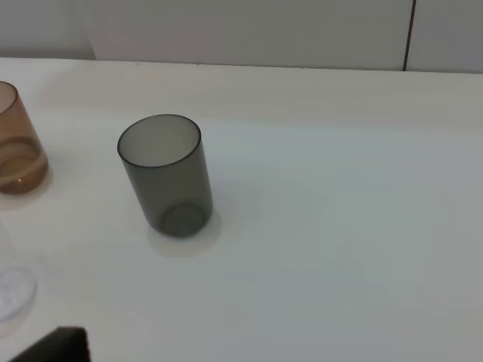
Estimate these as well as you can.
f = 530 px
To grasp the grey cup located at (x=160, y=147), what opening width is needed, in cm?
6 cm
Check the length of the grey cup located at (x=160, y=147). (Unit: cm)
11 cm
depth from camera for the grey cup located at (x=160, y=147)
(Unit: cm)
47 cm
